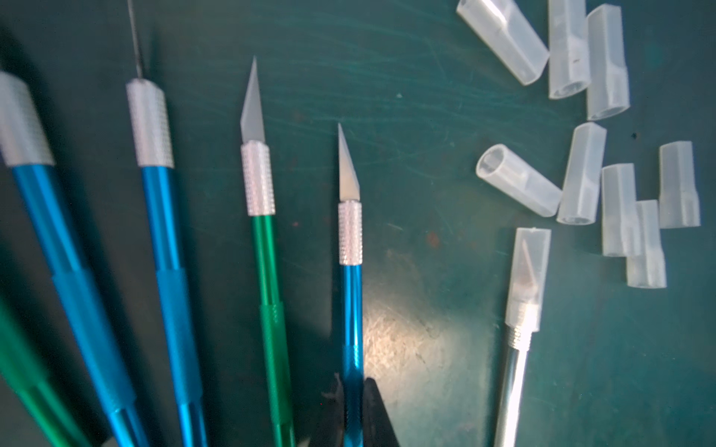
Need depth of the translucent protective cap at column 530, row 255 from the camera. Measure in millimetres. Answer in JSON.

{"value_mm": 105}

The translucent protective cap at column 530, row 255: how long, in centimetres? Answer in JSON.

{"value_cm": 4.1}

